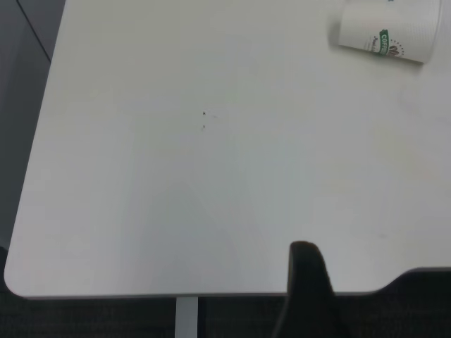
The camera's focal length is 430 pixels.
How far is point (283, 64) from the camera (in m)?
0.594
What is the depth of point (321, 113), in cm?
55.8
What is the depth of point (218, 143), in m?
0.541
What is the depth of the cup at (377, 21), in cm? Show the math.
Real size ~ 11.4 cm
Opposite edges: (342, 15), (435, 32)
Apparent size = sqrt((435 - 342)**2 + (32 - 15)**2) = 95 px
Distance from the camera = focal length * real size / apparent size = 430 * 11.4 / 95 = 51.6 cm
